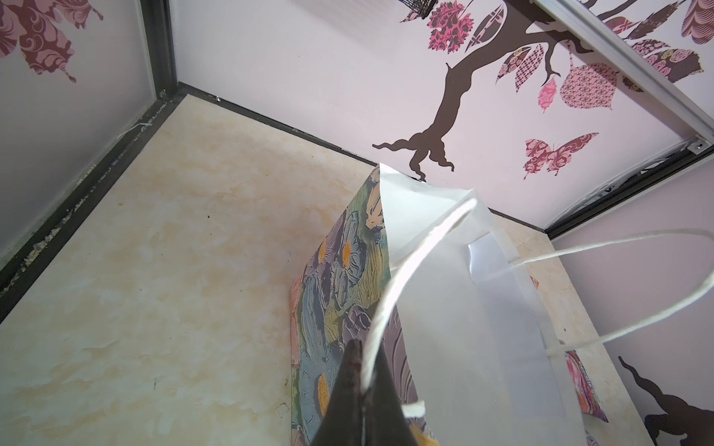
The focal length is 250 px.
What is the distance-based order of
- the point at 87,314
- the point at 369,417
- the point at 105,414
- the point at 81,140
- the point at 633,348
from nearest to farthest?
1. the point at 369,417
2. the point at 105,414
3. the point at 87,314
4. the point at 81,140
5. the point at 633,348

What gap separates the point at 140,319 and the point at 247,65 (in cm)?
45.2

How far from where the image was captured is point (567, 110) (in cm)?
59.8

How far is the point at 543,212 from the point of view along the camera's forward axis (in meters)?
0.859

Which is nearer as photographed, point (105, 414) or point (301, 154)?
point (105, 414)

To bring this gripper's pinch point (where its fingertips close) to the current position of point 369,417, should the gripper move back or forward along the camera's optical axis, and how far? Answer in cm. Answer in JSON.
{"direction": "back", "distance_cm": 3.4}

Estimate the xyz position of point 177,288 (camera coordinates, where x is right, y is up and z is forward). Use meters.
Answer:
(-0.238, -0.093, 0.322)

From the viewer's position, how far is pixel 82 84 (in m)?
0.346

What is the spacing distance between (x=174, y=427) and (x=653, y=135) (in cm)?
109.4

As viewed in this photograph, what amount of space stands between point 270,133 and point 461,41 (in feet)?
1.399

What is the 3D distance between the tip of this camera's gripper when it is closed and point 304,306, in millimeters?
205

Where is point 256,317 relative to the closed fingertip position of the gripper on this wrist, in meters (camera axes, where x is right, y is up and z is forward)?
(-0.144, -0.085, 0.250)

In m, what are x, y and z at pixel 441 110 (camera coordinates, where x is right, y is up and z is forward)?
(0.193, 0.227, 0.595)

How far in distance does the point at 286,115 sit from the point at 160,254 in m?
0.377

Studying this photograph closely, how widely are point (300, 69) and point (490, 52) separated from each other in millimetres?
388

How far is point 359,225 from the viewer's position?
185 millimetres

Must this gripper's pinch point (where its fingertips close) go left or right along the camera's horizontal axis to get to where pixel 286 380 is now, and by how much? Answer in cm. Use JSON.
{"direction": "left", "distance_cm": 9.5}

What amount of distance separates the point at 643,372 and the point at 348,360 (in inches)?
38.20

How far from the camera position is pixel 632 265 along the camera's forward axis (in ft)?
2.254

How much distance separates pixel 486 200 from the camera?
31.91 inches

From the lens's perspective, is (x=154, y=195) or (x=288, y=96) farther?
(x=288, y=96)

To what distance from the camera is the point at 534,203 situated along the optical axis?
83.0cm

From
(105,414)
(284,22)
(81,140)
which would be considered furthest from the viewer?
(284,22)

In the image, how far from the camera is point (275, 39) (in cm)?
47.5

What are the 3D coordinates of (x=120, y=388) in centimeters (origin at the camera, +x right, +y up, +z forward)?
(-24.8, -17.0, 25.6)

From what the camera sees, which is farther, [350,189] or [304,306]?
[350,189]

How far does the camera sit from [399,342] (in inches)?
5.01
